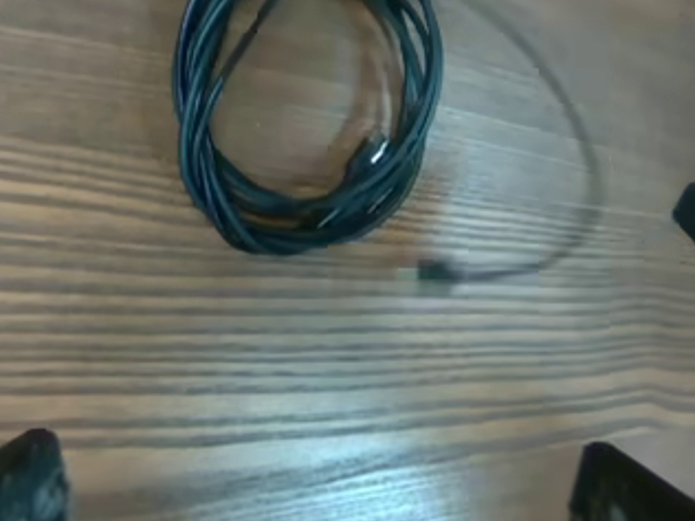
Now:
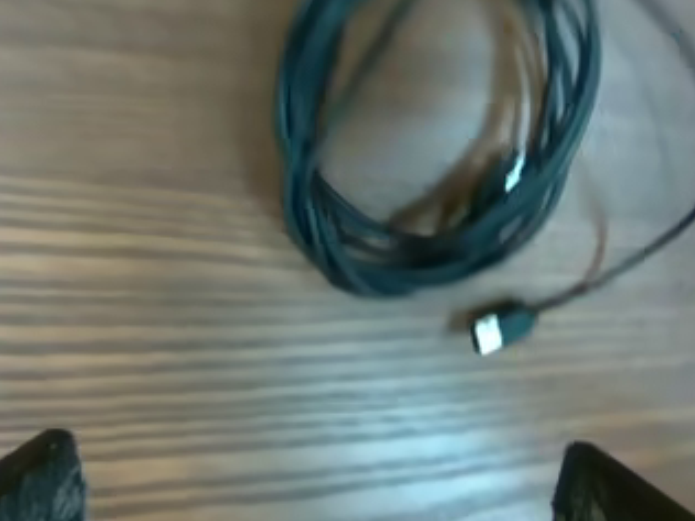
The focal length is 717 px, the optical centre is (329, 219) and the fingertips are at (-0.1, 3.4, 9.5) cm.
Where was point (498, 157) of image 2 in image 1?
[365, 139]
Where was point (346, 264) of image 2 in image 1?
[236, 221]
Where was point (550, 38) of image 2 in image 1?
[403, 41]
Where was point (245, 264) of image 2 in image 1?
[149, 219]
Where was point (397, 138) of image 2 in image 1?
[276, 120]
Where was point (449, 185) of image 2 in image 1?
[324, 161]
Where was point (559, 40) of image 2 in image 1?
[410, 43]
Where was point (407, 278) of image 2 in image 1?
[292, 239]
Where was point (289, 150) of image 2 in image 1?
[184, 118]
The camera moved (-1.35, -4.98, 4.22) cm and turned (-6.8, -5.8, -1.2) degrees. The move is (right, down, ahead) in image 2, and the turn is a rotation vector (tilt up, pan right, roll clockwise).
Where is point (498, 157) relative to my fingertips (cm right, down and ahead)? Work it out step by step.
In image 1: (365, 139)
Lens distortion: small
Corrected for the turn = (365, 139) rotated by (6.8, 5.8, 1.2) degrees = (443, 51)
Shift in y = 51 - 157 = -106 px
Pixels from centre = 51 - 219 = -168 px
Depth = (focal length * move down - pixels from centre * move ahead) / shift = (717 * (-4.98) - (-168) * 4.22) / (-106) = (-3570.66 - (-708.96)) / (-106) = -2861.7 / (-106) = 27.0 cm
Right of the camera = (x - centre x) * depth / focal length = (498 - 329) * 27.0 / 717 = 6.4 cm
Down from the camera = (y - centre y) * depth / focal length = (157 - 219) * 27.0 / 717 = -2.3 cm
From the fingertips = (right, down, depth) - fingertips = (6.4, -2.3, 27.0) - (-0.1, 3.4, 9.5) = (6.5, -5.7, 17.5) cm
Between the fingers? no
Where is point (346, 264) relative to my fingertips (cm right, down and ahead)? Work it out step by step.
In image 1: (236, 221)
Lens distortion: small
Corrected for the turn = (236, 221) rotated by (6.8, 5.8, 1.2) degrees = (310, 135)
Shift in y = 135 - 264 = -129 px
Pixels from centre = 135 - 219 = -84 px
Depth = (focal length * move down - pixels from centre * move ahead) / shift = (717 * (-4.98) - (-84) * 4.22) / (-129) = (-3570.66 - (-354.48)) / (-129) = -3216.18 / (-129) = 24.9 cm
Right of the camera = (x - centre x) * depth / focal length = (346 - 329) * 24.9 / 717 = 0.6 cm
Down from the camera = (y - centre y) * depth / focal length = (264 - 219) * 24.9 / 717 = 1.6 cm
From the fingertips = (right, down, depth) - fingertips = (0.6, 1.6, 24.9) - (-0.1, 3.4, 9.5) = (0.7, -1.8, 15.4) cm
Between the fingers? no
